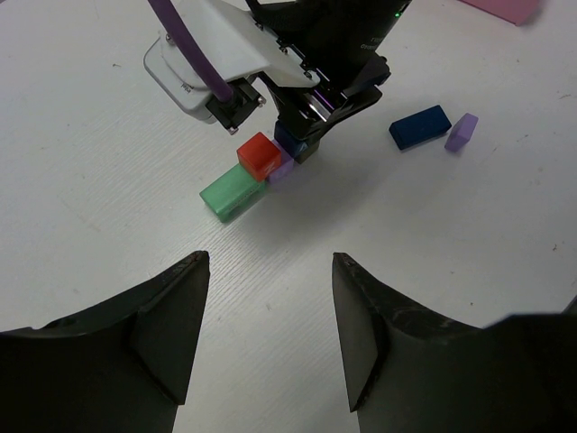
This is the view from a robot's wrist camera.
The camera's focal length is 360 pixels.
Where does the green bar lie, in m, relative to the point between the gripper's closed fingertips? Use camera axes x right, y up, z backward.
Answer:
(-0.040, 0.044, -0.198)
